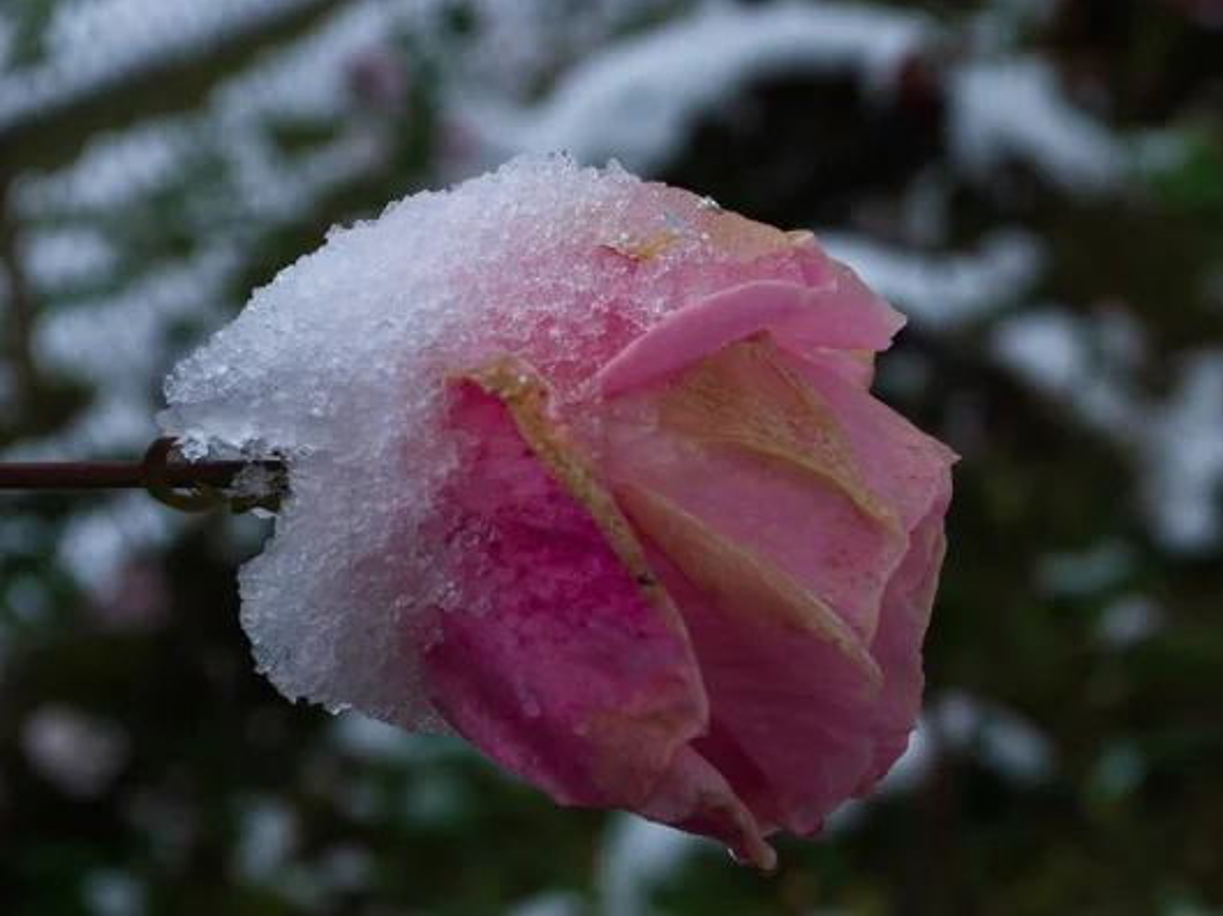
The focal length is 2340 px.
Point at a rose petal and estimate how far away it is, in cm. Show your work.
Location: (553, 611)
Endpoints: (479, 371), (613, 806)
Apparent size = √((613 - 479)² + (806 - 371)²) = 455 px
Physical size ≈ 3.5 cm
Depth = focal length · physical size / apparent size = 2340 · 3.5 / 455 = 18.0 cm
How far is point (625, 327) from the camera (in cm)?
18.5
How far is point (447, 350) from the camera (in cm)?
18.6
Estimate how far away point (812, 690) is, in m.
0.179
